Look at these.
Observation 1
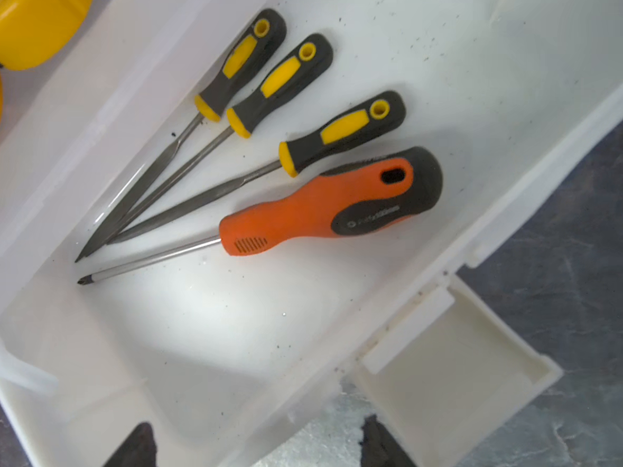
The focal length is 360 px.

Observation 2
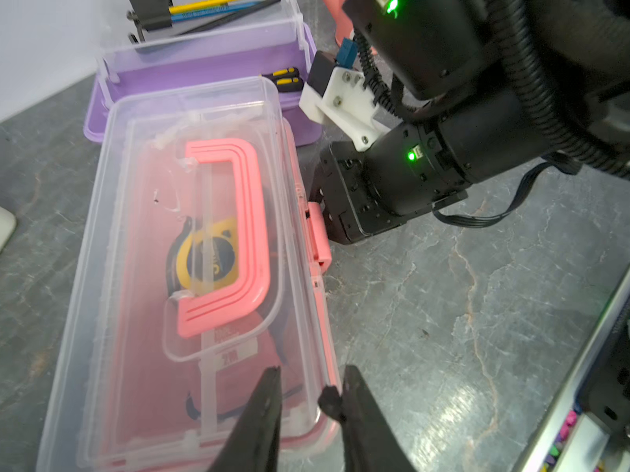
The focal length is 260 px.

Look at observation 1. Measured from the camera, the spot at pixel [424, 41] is 189 millimeters away.
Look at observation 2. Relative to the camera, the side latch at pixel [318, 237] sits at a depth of 188 millimeters.
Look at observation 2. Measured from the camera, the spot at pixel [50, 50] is 391 millimeters away.
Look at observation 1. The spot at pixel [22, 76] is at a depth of 119 millimeters.
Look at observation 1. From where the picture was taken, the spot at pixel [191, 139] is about 198 millimeters away.
